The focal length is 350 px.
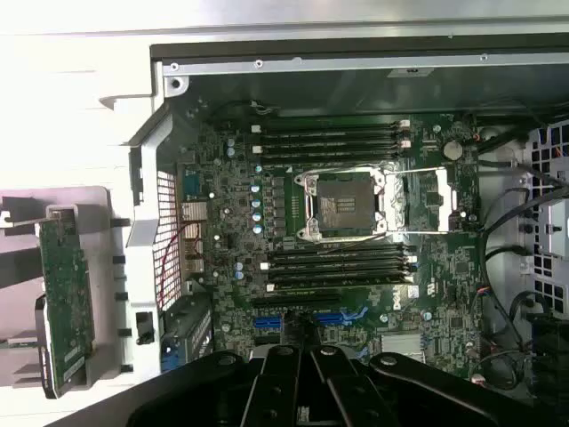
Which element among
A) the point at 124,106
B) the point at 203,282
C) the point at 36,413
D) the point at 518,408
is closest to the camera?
the point at 518,408

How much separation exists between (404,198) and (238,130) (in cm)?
18.3

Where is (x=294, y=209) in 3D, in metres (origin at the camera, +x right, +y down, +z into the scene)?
(0.011, -0.008, 0.358)

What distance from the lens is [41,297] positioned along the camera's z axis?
0.30 metres

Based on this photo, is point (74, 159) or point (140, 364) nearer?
point (140, 364)

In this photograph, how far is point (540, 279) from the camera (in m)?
0.37

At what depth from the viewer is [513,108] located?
35.6 cm

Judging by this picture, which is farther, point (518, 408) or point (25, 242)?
point (25, 242)

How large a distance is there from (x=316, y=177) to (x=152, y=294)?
20.5 cm

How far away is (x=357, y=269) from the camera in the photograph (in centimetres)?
36.0

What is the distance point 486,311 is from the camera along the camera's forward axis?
14.75 inches

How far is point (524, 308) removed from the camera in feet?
1.22

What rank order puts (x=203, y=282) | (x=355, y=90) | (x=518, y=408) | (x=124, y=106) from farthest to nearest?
(x=203, y=282) → (x=355, y=90) → (x=124, y=106) → (x=518, y=408)

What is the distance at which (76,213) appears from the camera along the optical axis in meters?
0.33

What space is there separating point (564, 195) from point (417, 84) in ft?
0.54

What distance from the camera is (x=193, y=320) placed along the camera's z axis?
28.6 cm

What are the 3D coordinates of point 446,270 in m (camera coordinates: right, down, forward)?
(0.171, 0.056, 0.366)

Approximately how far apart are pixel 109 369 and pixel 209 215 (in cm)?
19.6

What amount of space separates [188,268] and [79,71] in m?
0.24

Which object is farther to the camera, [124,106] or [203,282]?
[203,282]

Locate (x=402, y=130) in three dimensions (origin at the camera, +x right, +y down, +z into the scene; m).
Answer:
(0.117, -0.086, 0.346)

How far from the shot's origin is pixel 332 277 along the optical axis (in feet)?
1.18

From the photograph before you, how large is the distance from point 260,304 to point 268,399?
0.28m
